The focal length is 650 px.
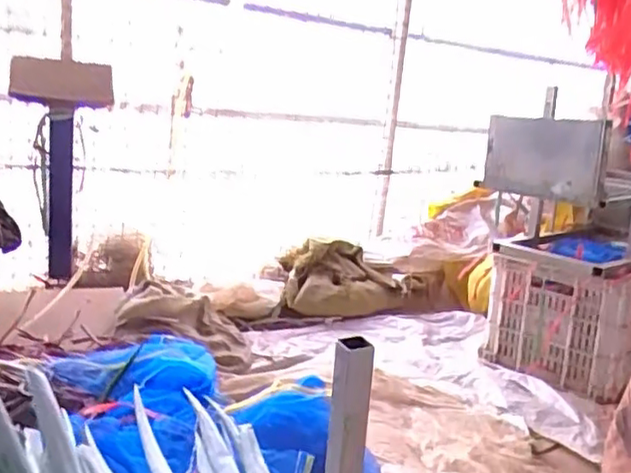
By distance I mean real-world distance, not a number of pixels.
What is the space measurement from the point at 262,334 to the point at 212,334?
178mm

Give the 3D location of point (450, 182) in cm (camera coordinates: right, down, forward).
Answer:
(40.4, -16.2, 194.1)

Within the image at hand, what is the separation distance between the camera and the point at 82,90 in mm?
1474

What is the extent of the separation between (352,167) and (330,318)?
16.55 inches

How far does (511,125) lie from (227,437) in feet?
3.181

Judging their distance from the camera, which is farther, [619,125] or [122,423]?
[619,125]

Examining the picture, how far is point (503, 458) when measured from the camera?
1226 millimetres

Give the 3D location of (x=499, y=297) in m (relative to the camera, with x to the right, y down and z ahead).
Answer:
(0.480, 0.159, 1.686)

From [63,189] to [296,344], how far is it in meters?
0.694

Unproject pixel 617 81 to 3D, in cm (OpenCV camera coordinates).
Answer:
(94.6, -48.5, 203.1)

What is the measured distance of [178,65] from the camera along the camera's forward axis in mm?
1569

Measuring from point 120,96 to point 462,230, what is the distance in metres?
1.117

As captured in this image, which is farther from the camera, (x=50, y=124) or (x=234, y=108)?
(x=234, y=108)

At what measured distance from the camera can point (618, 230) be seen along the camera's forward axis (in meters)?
1.886

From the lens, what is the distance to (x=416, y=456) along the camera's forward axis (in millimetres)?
1234

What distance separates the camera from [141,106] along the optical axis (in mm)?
1588

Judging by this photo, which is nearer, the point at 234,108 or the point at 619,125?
the point at 234,108

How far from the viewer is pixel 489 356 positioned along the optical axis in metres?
1.766

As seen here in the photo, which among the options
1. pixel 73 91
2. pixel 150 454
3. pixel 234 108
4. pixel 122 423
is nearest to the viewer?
pixel 150 454

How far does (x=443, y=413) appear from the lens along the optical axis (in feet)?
4.685

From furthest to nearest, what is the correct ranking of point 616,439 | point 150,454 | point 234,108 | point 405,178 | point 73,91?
point 405,178 → point 234,108 → point 73,91 → point 616,439 → point 150,454

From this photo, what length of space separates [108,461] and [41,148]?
3.084ft

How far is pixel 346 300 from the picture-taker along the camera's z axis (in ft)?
6.012
